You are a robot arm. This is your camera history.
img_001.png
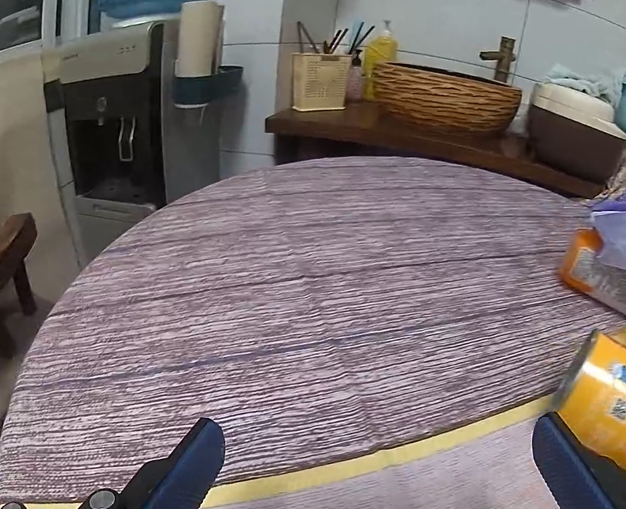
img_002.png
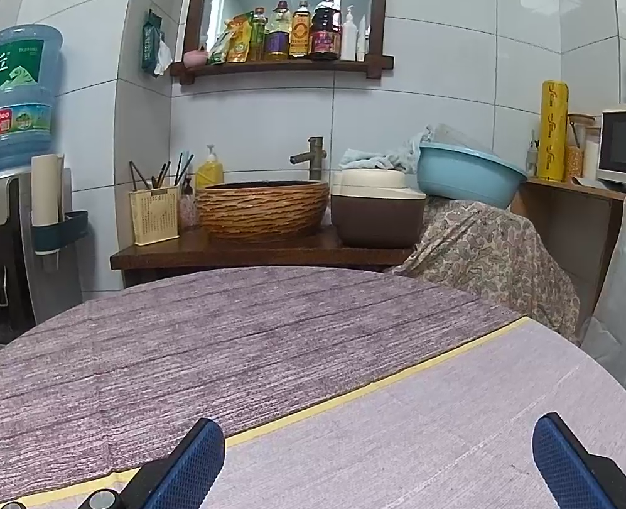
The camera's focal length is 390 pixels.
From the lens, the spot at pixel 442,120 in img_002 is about 50.6 in away.
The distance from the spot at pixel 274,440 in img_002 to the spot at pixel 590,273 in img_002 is 48.0 in.
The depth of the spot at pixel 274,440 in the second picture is 10.9 in.
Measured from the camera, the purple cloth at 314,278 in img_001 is 12.5 in away.
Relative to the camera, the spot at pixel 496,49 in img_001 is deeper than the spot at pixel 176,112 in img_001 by 8.2 in.
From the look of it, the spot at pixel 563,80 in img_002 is 46.8 in from the camera.
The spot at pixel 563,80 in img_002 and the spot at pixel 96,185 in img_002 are 65.3 in apart.
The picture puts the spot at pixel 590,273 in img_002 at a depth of 41.0 in.
